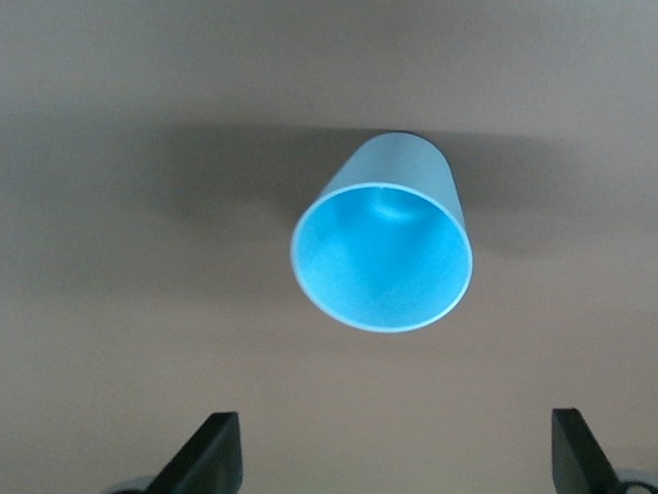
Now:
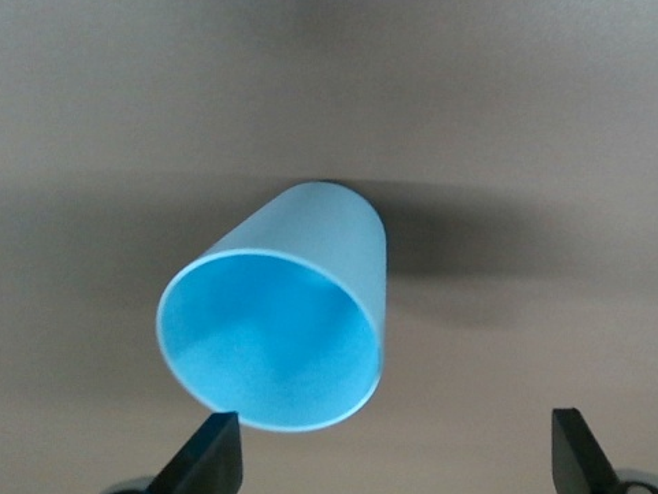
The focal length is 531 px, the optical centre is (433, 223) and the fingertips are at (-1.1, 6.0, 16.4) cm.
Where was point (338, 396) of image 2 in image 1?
[425, 304]
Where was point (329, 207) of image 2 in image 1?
[415, 151]
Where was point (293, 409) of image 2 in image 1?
[388, 314]
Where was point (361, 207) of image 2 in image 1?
[433, 150]
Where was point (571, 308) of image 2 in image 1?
[596, 236]
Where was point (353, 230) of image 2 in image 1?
[436, 171]
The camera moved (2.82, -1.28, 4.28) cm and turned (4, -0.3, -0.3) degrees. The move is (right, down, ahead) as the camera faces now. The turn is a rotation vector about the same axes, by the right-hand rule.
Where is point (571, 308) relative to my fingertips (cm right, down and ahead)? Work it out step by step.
Match in image 1: (596, 236)
Lens distortion: small
With the camera's turn undone = (596, 236) rotated by (-4, 0.3, 0.3) degrees = (600, 274)
Parallax in y = 274 - 308 = -34 px
Pixels from centre = 274 - 223 = 51 px
Depth = (focal length · move down - pixels from centre · move ahead) / parallax = (531 · (-1.28) - 51 · 4.28) / (-34) = (-679.68 - 218.28) / (-34) = -897.96 / (-34) = 26.4 cm
Right of the camera = (x - centre x) · depth / focal length = (571 - 433) · 26.4 / 531 = 6.9 cm
Down from the camera = (y - centre y) · depth / focal length = (308 - 223) · 26.4 / 531 = 4.2 cm
Offset = (right, down, depth) - fingertips = (6.9, 4.2, 26.4) - (-1.1, 6.0, 16.4) = (8.0, -1.8, 10.0) cm
Would closing now pinch that exact spot? no
